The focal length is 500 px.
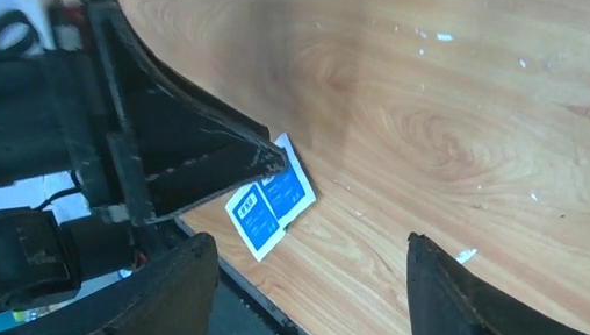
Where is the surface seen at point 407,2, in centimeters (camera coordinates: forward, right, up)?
(22.9, 5.2, 7.6)

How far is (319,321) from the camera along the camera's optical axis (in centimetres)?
32.4

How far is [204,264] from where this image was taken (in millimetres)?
133

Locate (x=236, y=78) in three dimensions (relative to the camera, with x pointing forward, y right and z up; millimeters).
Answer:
(344, -39, 60)

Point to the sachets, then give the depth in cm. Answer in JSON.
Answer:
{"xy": [268, 206], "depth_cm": 33.8}

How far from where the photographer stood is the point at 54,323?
3.29 inches

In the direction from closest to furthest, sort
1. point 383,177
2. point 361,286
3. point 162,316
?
point 162,316 < point 383,177 < point 361,286

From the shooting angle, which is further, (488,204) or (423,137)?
(423,137)

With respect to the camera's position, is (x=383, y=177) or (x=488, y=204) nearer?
(x=488, y=204)

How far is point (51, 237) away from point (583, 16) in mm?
441

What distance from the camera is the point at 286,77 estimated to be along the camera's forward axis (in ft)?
1.00

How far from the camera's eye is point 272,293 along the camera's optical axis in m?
0.36

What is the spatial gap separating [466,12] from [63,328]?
0.19 metres

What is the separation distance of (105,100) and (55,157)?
1.46 inches

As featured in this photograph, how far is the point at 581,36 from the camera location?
175 mm

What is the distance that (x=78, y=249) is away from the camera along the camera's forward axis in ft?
1.56

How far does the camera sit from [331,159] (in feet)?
0.94

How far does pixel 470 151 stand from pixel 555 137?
0.125 ft
